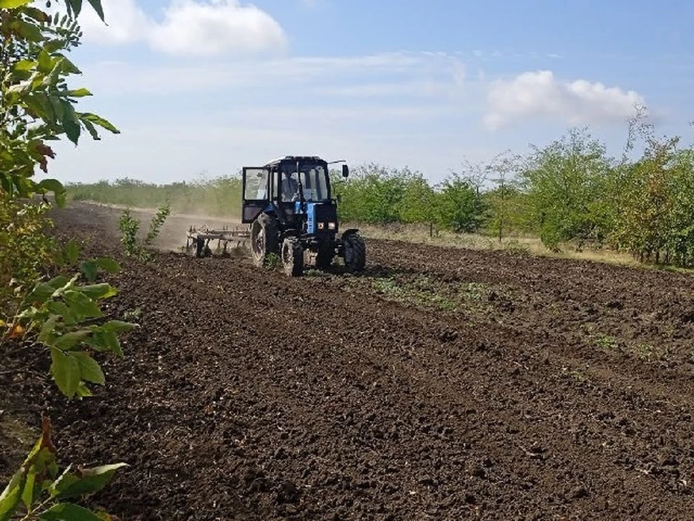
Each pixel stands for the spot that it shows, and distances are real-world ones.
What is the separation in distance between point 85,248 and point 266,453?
534 inches

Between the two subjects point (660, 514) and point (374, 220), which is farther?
point (374, 220)

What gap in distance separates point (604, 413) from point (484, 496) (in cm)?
208

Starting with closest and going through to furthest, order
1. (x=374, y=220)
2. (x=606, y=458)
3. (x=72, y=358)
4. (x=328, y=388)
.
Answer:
(x=72, y=358), (x=606, y=458), (x=328, y=388), (x=374, y=220)

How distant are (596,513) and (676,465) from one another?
1.15 meters

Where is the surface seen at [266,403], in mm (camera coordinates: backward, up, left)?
(-6480, -1147, 647)

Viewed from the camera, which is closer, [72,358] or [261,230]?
[72,358]

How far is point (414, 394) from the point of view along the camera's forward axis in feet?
22.5

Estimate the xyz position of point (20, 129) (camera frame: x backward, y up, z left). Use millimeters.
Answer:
(-1934, 312, 780)

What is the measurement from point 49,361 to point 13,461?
2006 mm

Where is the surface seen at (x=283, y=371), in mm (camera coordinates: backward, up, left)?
(-7491, -1032, 589)

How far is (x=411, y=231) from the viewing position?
30.2 meters

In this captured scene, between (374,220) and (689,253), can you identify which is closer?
(689,253)

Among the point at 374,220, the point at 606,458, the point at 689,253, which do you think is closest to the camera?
the point at 606,458

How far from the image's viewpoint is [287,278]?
1387 cm

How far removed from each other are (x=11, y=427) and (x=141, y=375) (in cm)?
175

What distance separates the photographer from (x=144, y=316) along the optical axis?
387 inches

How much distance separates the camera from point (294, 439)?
18.6 feet

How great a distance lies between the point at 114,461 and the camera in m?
5.11

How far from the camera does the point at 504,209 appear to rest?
81.7 ft

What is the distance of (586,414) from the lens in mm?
6457

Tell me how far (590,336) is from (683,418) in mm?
3416

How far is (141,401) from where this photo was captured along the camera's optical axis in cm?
633
